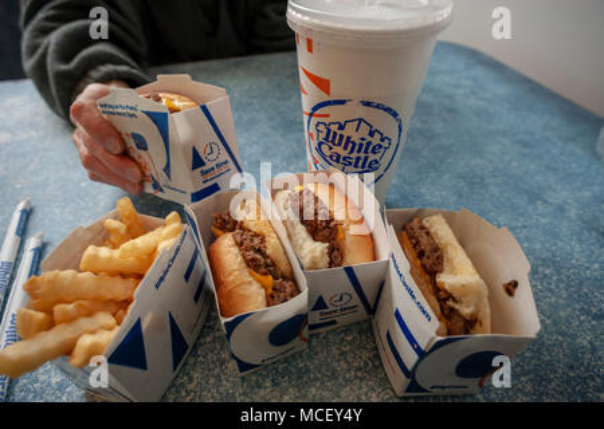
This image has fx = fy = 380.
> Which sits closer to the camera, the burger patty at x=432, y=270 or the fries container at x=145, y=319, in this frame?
fries container
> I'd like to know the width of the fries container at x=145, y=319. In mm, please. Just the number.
79
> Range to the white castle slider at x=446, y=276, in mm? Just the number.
188
